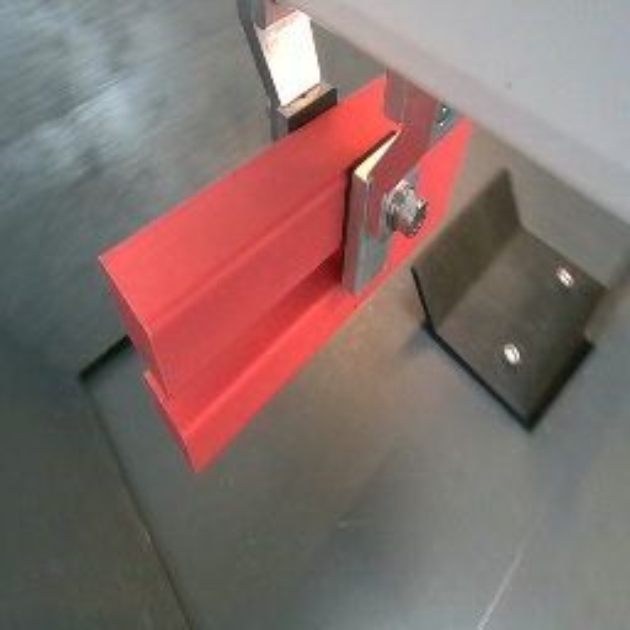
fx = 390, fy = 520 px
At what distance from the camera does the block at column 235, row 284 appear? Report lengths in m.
0.10 m

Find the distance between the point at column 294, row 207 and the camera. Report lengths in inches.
4 in

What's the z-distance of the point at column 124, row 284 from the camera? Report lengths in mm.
95 mm

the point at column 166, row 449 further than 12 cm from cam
yes

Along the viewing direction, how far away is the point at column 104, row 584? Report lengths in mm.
182 mm

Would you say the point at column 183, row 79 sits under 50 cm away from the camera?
yes

